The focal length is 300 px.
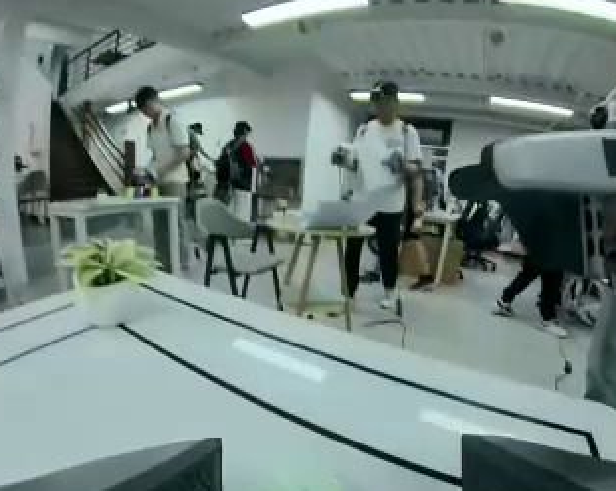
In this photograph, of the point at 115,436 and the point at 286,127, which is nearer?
the point at 115,436

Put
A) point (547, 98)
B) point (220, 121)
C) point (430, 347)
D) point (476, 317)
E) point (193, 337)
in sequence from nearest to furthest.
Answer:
point (193, 337), point (430, 347), point (476, 317), point (547, 98), point (220, 121)

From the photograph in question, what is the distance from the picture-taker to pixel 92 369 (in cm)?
19.8

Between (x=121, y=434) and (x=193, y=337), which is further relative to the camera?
(x=193, y=337)

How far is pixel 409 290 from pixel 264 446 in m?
3.016

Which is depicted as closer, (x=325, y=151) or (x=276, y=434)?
(x=276, y=434)

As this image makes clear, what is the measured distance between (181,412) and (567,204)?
294mm

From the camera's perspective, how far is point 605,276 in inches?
5.98

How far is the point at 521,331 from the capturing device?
6.900 ft

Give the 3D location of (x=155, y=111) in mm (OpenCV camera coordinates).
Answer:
(-1276, -1136, 2378)

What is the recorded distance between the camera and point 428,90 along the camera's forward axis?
14.699ft

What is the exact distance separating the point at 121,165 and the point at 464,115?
645.8cm

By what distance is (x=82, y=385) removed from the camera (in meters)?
0.179

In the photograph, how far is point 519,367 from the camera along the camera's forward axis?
1600 millimetres

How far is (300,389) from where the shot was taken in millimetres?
202

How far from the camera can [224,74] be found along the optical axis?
5174mm

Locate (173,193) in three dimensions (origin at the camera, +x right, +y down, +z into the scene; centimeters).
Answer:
(-116.4, -47.1, 256.0)

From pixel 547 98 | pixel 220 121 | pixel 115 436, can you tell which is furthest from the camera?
pixel 220 121

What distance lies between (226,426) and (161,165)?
8.984 ft

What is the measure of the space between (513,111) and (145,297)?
20.263 feet

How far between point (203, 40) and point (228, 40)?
1.182ft

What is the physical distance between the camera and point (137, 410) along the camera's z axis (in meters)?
0.164

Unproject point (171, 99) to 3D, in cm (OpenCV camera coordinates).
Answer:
(-278.4, -298.9, 579.5)
